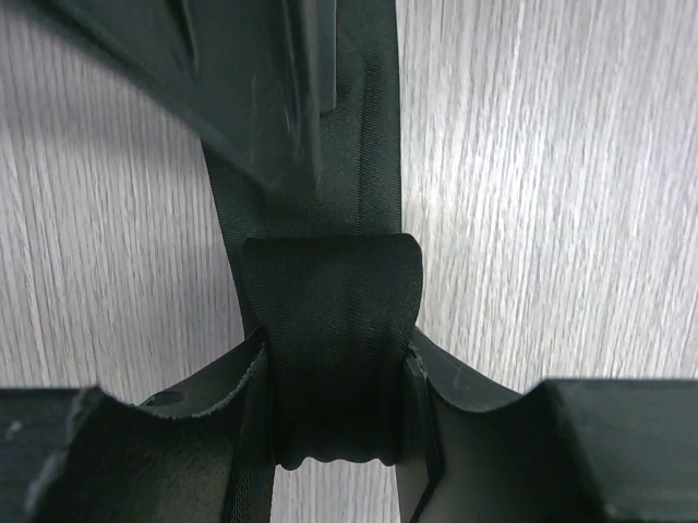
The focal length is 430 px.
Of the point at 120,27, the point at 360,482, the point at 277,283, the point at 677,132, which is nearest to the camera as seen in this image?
the point at 120,27

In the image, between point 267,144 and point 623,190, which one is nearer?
point 267,144

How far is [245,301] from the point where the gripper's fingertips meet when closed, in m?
0.034

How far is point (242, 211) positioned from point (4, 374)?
4.52 inches

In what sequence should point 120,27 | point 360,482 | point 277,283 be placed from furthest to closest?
point 360,482
point 277,283
point 120,27

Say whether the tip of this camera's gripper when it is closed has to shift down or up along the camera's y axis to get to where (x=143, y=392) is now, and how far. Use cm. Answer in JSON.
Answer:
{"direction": "down", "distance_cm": 3.1}

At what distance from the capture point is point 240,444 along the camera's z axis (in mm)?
72

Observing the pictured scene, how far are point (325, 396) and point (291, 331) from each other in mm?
21

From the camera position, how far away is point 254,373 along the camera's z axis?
0.089 meters

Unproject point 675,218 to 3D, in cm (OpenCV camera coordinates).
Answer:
(11.5, -1.6, 15.0)

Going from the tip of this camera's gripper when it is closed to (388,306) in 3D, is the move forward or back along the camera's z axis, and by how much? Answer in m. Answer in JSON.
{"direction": "back", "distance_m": 0.030}

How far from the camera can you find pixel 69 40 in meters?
0.075

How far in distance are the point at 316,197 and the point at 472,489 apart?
0.335ft

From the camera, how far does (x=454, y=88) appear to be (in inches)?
5.53

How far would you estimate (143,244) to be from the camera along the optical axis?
0.496ft

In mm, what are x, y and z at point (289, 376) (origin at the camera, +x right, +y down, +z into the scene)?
(-17, 31, 119)

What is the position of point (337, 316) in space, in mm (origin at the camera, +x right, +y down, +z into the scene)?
(-3, 15, 119)

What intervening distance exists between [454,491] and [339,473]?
117 mm

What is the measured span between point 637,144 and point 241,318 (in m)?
0.151

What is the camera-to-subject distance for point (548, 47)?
5.42 inches

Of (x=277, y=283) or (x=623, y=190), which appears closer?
(x=277, y=283)

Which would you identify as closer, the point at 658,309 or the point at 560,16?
the point at 560,16

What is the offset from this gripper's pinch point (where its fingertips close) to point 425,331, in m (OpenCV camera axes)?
(0.031, 0.007, 0.010)

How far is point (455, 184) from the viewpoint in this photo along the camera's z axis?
0.483 feet

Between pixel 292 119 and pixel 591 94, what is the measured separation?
10.9 cm

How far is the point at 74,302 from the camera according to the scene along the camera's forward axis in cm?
15.6

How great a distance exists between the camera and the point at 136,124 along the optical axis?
0.142 metres
